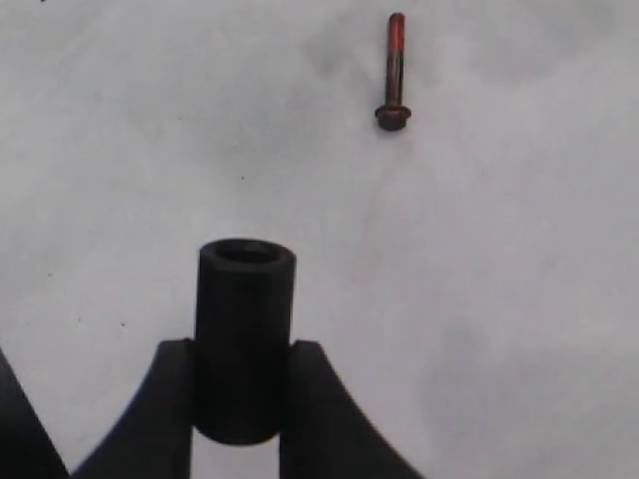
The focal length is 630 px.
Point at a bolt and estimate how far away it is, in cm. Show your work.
Location: (391, 116)
Edges: (393, 14), (393, 130)
Span in the image = 130 − 14 = 116 px
Physical span ≈ 7.1 cm
Depth = focal length × physical span ÷ span in the image = 630 × 7.1 ÷ 116 = 38.6 cm
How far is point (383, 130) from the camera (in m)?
0.371
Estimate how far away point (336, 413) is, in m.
0.091
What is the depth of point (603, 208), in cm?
36.4
